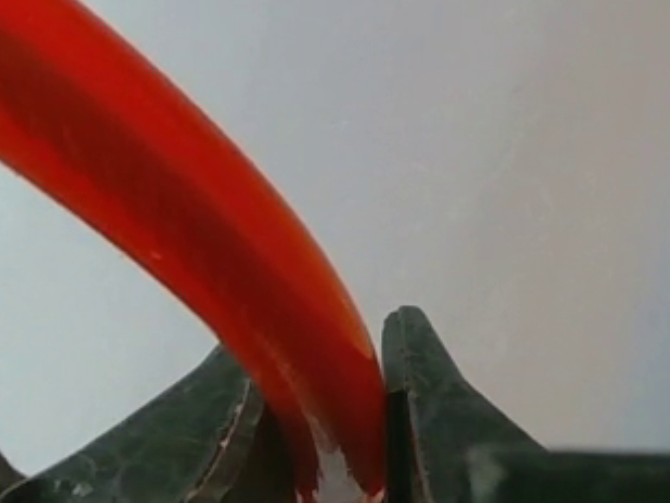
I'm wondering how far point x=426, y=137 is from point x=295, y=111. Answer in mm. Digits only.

107

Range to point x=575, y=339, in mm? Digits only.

752

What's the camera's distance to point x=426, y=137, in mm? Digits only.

745

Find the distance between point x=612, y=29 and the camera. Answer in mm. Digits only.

779

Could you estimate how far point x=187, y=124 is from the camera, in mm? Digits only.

74

